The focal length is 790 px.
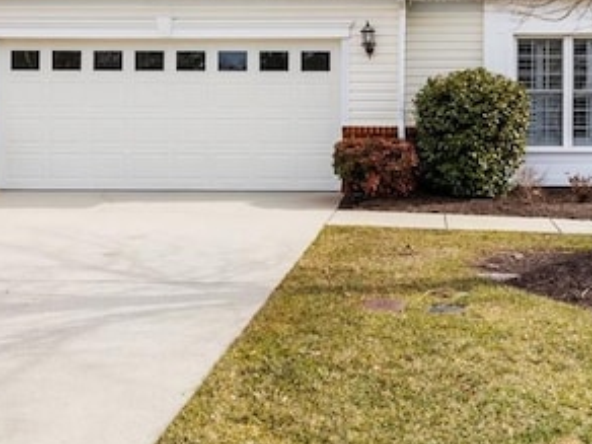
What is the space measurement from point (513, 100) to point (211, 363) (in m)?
7.86

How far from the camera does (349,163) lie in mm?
11298

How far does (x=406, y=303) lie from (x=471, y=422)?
2158 mm

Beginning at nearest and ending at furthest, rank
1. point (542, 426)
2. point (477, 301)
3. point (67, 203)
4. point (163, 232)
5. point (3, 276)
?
1. point (542, 426)
2. point (477, 301)
3. point (3, 276)
4. point (163, 232)
5. point (67, 203)

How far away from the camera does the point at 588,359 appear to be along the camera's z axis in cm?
444

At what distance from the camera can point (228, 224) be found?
9782 mm

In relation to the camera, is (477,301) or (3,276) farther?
(3,276)

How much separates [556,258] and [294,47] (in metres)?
6.65

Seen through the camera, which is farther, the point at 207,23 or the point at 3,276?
the point at 207,23

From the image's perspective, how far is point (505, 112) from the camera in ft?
36.7

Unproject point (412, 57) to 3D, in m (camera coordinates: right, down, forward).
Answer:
(1.90, -2.70, 12.76)

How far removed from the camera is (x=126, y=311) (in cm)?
604

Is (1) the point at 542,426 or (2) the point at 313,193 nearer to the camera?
(1) the point at 542,426

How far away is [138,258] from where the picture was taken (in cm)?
795

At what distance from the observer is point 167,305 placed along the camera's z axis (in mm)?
6159

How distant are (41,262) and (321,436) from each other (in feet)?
15.9

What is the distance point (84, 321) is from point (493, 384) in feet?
9.69

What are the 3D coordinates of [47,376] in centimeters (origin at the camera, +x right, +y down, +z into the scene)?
(-132, 82, 473)

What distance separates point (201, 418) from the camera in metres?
3.95

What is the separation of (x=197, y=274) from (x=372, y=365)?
296 cm

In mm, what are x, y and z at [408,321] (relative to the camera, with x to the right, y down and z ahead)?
(753, 657, 5303)

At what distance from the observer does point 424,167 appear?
38.4 feet

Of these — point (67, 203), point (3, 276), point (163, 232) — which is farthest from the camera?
point (67, 203)
